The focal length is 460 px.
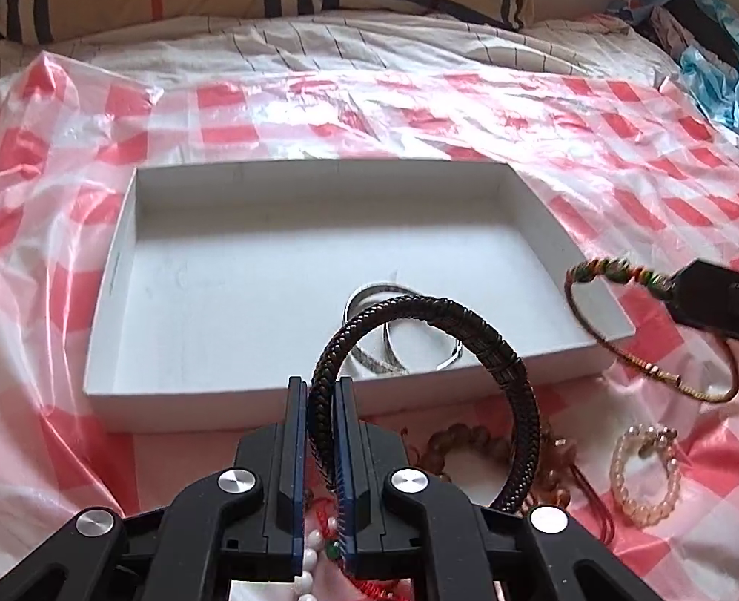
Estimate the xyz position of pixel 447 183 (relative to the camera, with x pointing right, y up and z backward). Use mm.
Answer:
(62, 91, -349)

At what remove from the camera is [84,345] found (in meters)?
0.211

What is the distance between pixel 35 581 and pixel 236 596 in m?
0.123

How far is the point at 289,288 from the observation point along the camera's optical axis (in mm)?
267

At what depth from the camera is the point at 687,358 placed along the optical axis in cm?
25.5

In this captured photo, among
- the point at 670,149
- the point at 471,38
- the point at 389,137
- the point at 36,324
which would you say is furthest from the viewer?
the point at 471,38

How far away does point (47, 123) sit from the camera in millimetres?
357

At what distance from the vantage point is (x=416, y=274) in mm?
293

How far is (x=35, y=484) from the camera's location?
14.5 cm

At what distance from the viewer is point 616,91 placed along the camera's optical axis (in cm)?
66.3

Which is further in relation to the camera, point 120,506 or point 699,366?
point 699,366

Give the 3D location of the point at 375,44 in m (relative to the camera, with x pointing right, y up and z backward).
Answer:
(0.020, 0.415, -0.664)

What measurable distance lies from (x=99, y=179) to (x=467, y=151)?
342 millimetres

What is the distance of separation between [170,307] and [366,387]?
0.125 meters

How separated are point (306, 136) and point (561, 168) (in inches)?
10.23

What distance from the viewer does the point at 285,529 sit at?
7.2cm

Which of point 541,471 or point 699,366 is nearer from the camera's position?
point 541,471

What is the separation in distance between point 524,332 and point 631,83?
71.7cm

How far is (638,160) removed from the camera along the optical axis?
51.6 cm

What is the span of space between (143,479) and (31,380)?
0.077 metres

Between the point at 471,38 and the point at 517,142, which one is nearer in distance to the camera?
the point at 517,142

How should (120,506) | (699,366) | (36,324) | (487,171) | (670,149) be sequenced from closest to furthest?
(120,506) → (36,324) → (699,366) → (487,171) → (670,149)

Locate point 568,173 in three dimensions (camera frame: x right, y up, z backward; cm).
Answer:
(19.8, 12.0, -40.7)
